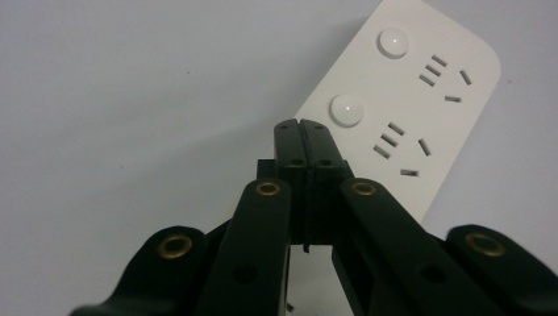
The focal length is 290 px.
lens-to-round white button located at <346, 109> distance - 12.4 centimeters
range to the power strip located at <421, 92> - 13.1 centimeters
distance the spot at pixel <537, 105> to the spot at pixel <324, 277> - 17.1 centimeters
distance from camera to the spot at pixel <324, 277> - 9.6 centimeters
distance from the power strip located at <421, 92> to the round white button located at <346, 109> - 3.8 centimeters
the spot at pixel <457, 94> z-depth - 13.2 centimeters
estimated 3D distance, the spot at pixel <67, 256> to the spot at pixel <230, 123> - 9.8 centimeters
